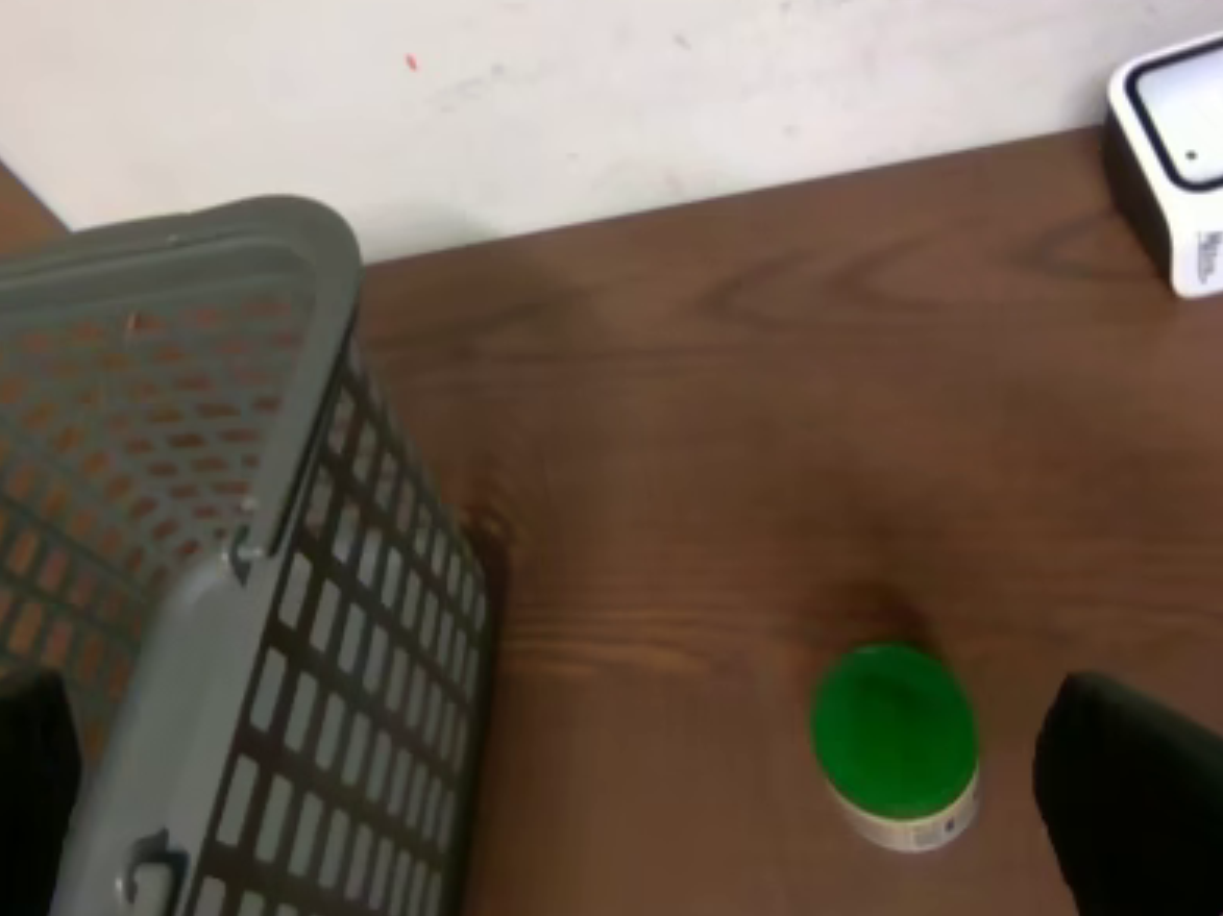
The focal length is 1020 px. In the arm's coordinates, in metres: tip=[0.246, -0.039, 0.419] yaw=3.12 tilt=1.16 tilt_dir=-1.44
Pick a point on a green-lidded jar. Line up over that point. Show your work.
Green-lidded jar: pixel (893, 711)
Spot straight below the gripper: below the picture
Error right in the picture ≈ 0.037 m
Error up in the picture ≈ 0.119 m
Picture right, in the arm's axes = (cos(yaw), sin(yaw)) = (cos(3.12), sin(3.12)) = (-1.000, 0.022)
Picture up, in the arm's axes = (-sin(yaw), cos(yaw)) = (-0.022, -1.000)
Move = error right × picture right + error up × picture up = 0.037 × (-1.000, 0.022) + 0.119 × (-0.022, -1.000) = (-0.040, -0.118) m
New position = tip + move = (0.246, -0.039) + (-0.040, -0.118) = (0.206, -0.157) m
Length of the move = √((-0.040)² + (-0.118)²) = 0.125 m
Lined up already (within 0.02 m)? 0.125 ≥ 0.02, so no
